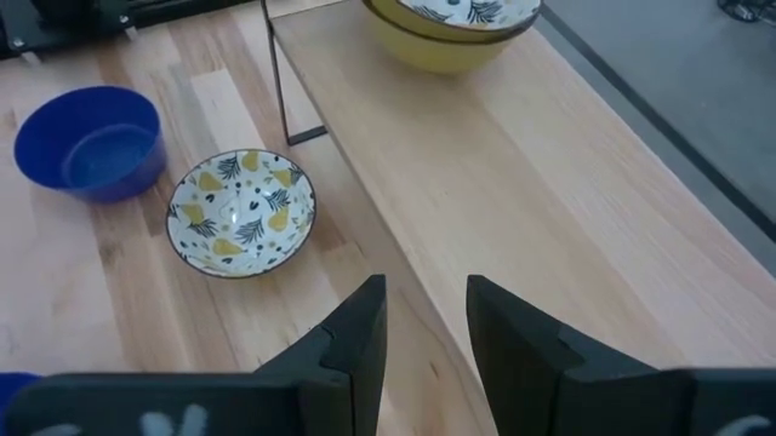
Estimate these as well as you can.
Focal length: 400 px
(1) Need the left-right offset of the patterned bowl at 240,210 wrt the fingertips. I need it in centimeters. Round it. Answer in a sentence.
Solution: The arm's lateral step to align the jaws with the patterned bowl at 240,210 is 15 centimeters left.
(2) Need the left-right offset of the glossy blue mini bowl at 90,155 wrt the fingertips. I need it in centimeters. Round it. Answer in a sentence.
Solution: The arm's lateral step to align the jaws with the glossy blue mini bowl at 90,155 is 31 centimeters left.
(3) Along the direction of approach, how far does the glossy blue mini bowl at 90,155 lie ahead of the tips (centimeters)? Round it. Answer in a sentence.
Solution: The forward offset of the glossy blue mini bowl at 90,155 from the gripper's fingertips along the tool axis is 29 centimeters.
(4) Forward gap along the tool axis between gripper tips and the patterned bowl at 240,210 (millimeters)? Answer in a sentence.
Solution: For the fingertips to be even with the patterned bowl at 240,210, the arm must advance 254 millimeters.
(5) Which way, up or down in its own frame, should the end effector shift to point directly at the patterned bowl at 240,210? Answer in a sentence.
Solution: To aim directly at the patterned bowl at 240,210, the end effector must shift, in its own frame, down.
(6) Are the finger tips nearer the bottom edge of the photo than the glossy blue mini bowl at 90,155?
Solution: Yes.
